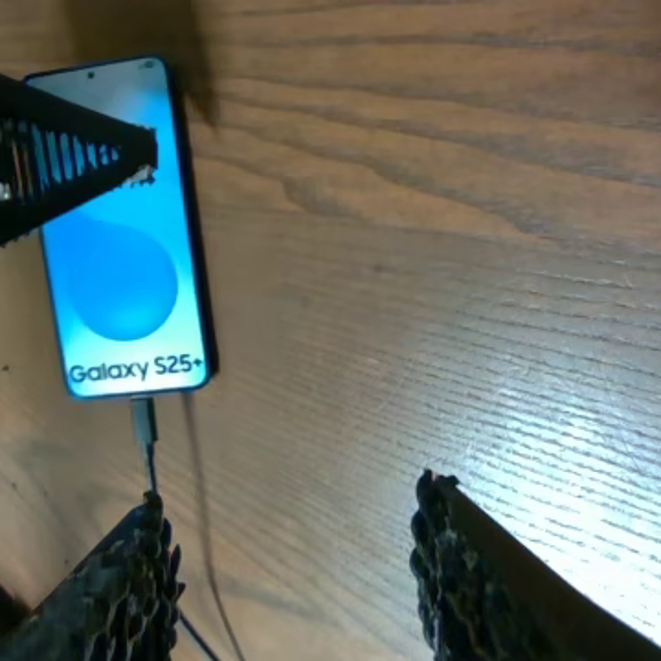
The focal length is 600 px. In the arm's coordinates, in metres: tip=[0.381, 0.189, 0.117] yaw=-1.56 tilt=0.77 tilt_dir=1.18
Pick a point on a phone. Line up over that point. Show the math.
Phone: pixel (122, 246)
Where the gripper would land: (542, 394)
Error right in the image ~ -0.190 m
Error up in the image ~ 0.044 m
Image right, in the arm's axes = (cos(yaw), sin(yaw)) = (cos(-1.56), sin(-1.56)) = (0.011, -1.000)
Image up, in the arm's axes = (-sin(yaw), cos(yaw)) = (1.000, 0.011)
Move = error right * image right + error up * image up = -0.190 * (0.011, -1.000) + 0.044 * (1.000, 0.011) = (0.042, 0.190) m
Target = tip + move = (0.381, 0.189) + (0.042, 0.190) = (0.423, 0.379) m
Length of the move = sqrt(0.042**2 + 0.190**2) = 0.195 m
Lined up before moving (within 0.02 m)? 0.195 >= 0.02, so no
